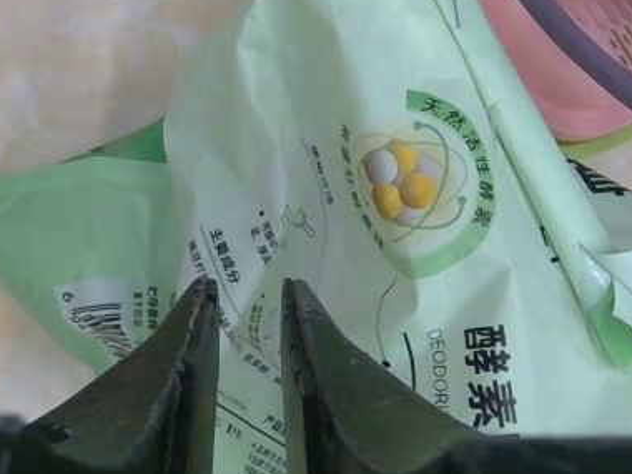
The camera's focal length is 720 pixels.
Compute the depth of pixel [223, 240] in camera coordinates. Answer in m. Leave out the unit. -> 0.222
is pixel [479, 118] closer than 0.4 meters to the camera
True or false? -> True
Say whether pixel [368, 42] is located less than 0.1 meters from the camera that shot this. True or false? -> False
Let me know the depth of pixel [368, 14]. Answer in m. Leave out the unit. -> 0.181
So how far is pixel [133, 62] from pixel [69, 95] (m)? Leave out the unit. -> 0.037
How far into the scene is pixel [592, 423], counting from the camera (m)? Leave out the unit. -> 0.194
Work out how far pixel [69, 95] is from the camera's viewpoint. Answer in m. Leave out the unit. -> 0.316
